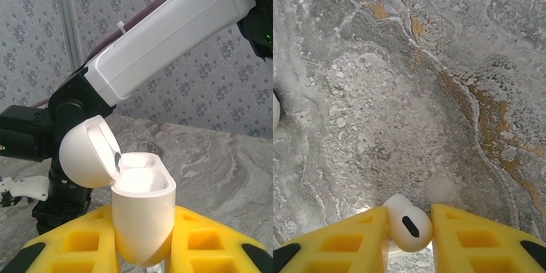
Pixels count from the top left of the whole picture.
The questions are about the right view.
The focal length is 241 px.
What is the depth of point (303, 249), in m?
0.061
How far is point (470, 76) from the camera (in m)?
0.083
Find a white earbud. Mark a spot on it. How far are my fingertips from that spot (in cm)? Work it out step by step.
Where the fingertips would meet: at (410, 216), depth ≈ 9.3 cm
White earbud: at (408, 225), depth ≈ 8.3 cm
Forward = object depth - fingertip depth = 8.3 - 9.3 = -1.0 cm
Right of the fingertips ≈ -0.1 cm
Down from the fingertips ≈ -0.1 cm
Distance = sqrt(forward^2 + right^2 + down^2) = sqrt((-1.0)^2 + (-0.1)^2 + (-0.1)^2) = 1.0 cm
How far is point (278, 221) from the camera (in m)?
0.113
